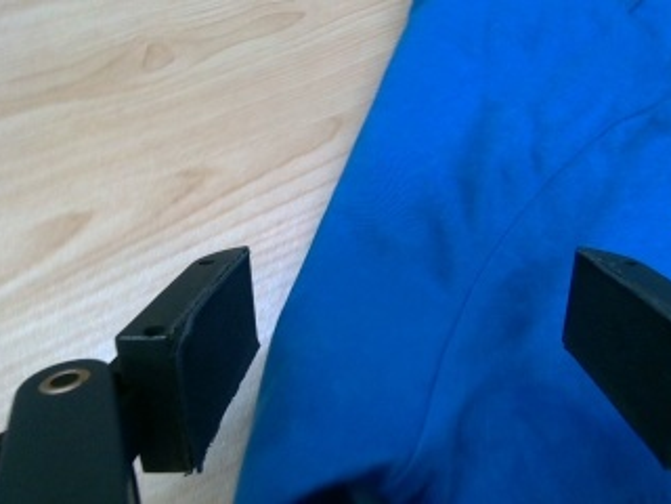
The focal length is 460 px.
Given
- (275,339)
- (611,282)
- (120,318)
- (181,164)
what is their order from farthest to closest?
1. (181,164)
2. (120,318)
3. (275,339)
4. (611,282)

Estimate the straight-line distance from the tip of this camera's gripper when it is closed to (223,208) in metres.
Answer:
0.06

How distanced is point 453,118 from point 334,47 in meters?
0.06

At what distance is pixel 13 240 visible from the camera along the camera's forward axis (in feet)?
0.44

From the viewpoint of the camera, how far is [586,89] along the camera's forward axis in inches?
6.10

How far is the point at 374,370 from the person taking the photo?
0.10 meters

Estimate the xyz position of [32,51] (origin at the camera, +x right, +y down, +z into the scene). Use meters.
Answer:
(-0.110, -0.073, 0.173)

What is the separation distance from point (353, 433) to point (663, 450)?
52 millimetres

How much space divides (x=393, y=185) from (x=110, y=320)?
0.08 meters

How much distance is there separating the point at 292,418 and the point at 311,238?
0.05 m

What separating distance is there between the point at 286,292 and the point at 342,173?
0.04 m

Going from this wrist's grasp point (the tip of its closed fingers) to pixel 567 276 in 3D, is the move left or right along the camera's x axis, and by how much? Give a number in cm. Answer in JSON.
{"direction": "right", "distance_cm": 4.0}

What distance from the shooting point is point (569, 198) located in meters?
0.12

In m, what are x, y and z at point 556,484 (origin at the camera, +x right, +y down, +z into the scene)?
(0.042, 0.045, 0.084)

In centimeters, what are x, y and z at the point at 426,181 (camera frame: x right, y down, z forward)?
(2.6, -2.0, 12.6)

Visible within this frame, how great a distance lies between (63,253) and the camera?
133 mm

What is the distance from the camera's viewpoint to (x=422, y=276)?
0.11 metres

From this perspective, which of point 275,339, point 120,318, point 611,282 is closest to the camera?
point 611,282

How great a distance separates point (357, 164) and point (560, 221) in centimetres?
5.8

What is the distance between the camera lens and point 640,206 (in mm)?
122

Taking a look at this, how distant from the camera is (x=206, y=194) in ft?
0.46

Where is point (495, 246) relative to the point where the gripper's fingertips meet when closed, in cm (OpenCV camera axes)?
(2.4, -0.9, 0.0)

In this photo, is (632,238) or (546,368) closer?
(546,368)

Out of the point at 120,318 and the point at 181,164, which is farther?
the point at 181,164

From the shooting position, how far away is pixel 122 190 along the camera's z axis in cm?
14.3

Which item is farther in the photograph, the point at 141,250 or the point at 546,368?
the point at 141,250

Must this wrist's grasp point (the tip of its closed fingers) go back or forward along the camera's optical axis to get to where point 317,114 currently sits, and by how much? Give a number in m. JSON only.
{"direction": "forward", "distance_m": 0.043}
